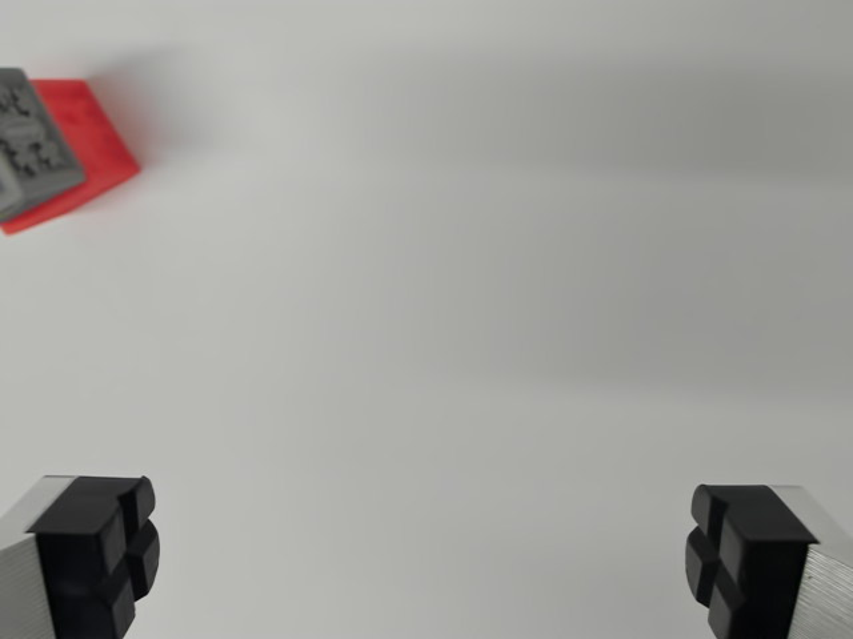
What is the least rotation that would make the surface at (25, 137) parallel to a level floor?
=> Approx. 89°.
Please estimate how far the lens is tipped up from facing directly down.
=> Approx. 18°.
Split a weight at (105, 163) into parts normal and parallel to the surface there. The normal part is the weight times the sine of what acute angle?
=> Approx. 2°.
